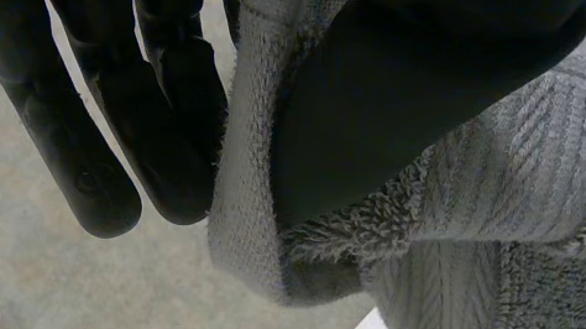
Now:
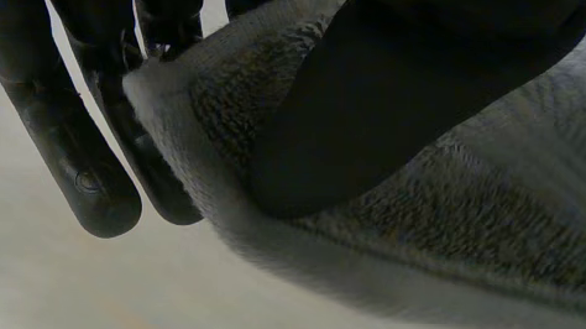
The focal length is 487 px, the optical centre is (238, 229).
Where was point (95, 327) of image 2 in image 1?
out of view
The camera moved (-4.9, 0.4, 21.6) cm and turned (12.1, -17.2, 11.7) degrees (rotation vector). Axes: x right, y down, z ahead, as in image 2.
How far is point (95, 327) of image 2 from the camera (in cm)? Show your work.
In image 1: out of view, so can't triangulate
Depth by eye ≈ 57.2 cm
